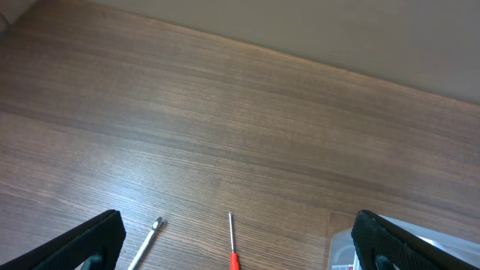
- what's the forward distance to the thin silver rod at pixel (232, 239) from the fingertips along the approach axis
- roughly 0.156 meters
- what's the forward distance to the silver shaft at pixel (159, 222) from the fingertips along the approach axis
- roughly 0.167 meters
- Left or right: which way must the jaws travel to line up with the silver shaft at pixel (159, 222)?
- left
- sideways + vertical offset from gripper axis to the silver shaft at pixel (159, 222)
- left 0.107 meters, then down 0.172 meters
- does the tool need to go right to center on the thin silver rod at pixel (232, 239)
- no
